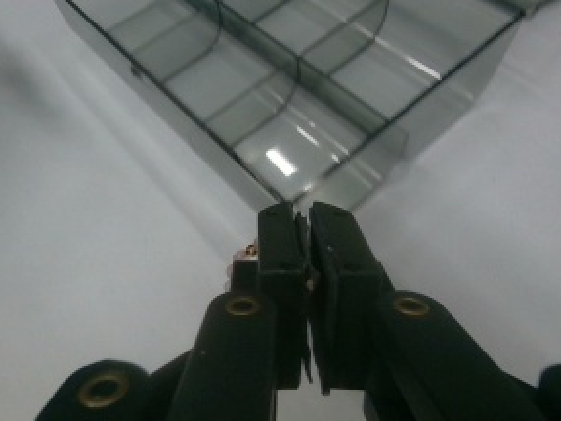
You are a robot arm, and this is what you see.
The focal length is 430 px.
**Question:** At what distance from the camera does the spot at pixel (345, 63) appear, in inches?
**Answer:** 8.5

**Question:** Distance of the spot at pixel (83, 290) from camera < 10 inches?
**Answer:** Yes

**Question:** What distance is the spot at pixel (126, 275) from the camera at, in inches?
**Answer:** 6.8

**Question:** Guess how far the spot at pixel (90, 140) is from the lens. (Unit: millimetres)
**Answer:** 207

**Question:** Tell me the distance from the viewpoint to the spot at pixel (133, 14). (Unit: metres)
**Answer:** 0.246

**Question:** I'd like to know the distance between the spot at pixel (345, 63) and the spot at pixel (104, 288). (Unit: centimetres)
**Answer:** 15.5

